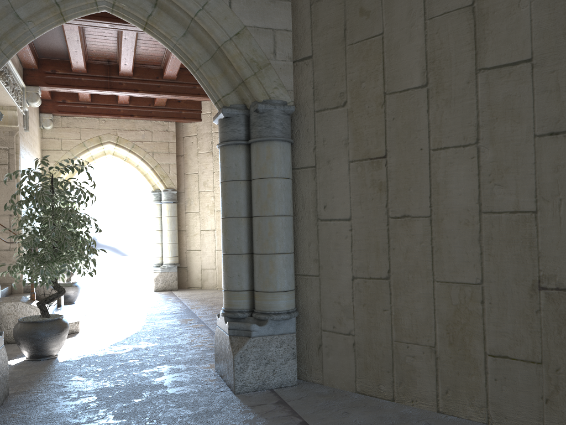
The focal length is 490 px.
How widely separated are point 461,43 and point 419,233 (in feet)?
3.16

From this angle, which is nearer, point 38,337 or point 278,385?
point 278,385

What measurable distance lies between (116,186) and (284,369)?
314 inches

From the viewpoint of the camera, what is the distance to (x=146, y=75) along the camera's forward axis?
6.81m

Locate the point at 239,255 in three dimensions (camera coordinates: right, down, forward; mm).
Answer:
(-277, 126, 3089)

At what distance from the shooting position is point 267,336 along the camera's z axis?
2971mm

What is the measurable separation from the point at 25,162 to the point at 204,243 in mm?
3166

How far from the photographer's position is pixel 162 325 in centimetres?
524

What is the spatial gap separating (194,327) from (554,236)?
3.72 meters

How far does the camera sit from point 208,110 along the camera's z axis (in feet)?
27.9

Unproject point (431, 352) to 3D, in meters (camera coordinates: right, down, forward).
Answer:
(0.77, 0.61, 2.55)

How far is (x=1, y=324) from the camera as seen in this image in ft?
14.6

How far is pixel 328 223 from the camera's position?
299 centimetres

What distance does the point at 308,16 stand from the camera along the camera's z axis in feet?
10.0

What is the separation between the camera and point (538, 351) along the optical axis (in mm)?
2206

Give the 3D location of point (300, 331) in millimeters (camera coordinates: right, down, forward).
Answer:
(112, 617, 3153)

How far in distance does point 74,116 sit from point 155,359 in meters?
5.65

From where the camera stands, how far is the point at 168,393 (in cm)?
296

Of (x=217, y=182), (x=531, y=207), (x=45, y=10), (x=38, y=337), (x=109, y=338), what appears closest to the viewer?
(x=531, y=207)

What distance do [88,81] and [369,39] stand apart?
5.00 metres

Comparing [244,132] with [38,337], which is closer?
[244,132]

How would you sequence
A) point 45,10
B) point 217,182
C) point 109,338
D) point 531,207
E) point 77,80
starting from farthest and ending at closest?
point 217,182 → point 77,80 → point 109,338 → point 45,10 → point 531,207
